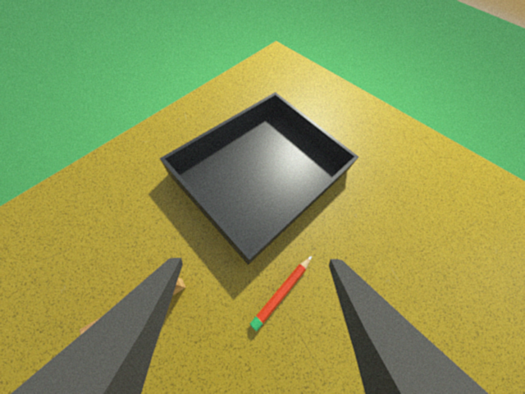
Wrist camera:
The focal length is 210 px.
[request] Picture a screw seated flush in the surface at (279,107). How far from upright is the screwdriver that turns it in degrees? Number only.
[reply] 90
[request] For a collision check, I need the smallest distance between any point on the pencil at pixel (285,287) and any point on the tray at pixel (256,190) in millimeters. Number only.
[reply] 42
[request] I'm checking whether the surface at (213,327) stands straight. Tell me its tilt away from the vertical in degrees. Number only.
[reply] 90
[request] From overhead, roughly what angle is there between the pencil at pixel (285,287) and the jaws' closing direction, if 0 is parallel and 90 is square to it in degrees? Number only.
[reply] 47
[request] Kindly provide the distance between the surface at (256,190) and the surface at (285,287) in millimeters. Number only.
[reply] 132
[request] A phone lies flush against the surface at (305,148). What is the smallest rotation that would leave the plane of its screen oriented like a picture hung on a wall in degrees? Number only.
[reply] 90
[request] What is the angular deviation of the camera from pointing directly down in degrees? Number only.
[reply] 27
